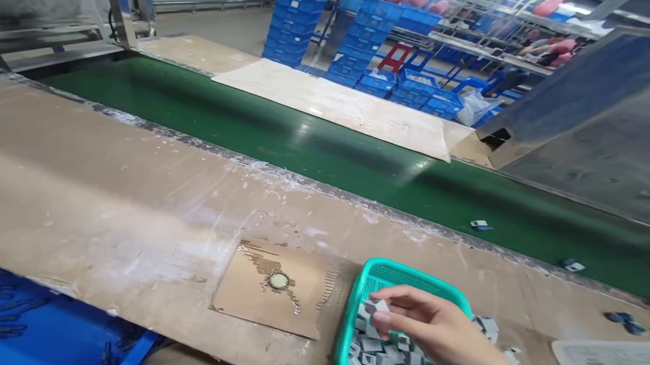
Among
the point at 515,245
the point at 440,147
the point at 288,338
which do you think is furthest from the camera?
the point at 440,147

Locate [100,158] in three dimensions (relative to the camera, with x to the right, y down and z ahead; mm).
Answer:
(-398, -68, 347)

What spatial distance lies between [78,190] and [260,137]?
0.417m

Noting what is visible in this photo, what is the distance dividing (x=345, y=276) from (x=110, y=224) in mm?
377

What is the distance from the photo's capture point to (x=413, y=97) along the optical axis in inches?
133.47

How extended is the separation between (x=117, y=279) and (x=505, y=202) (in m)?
0.914

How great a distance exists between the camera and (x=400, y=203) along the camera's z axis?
0.593m

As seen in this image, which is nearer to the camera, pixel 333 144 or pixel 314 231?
pixel 314 231

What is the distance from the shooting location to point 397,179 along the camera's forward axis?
681 millimetres

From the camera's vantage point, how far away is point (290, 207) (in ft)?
1.460

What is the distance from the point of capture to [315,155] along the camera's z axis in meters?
0.627

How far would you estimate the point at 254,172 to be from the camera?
0.482m

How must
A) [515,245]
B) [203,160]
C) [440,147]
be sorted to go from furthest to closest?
[440,147], [515,245], [203,160]

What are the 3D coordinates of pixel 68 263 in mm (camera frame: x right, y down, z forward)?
(-323, 132, 205)

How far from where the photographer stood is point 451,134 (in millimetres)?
1130

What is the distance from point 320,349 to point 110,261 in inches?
12.36

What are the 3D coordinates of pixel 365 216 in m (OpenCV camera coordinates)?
(0.076, 0.094, 0.511)

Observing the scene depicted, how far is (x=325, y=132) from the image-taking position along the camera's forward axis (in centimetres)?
74.2

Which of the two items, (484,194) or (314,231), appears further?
(484,194)

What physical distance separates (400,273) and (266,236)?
209mm

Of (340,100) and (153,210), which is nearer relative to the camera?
(153,210)

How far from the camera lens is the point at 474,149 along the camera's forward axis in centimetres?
107.5

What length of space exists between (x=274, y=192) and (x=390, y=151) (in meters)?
0.456
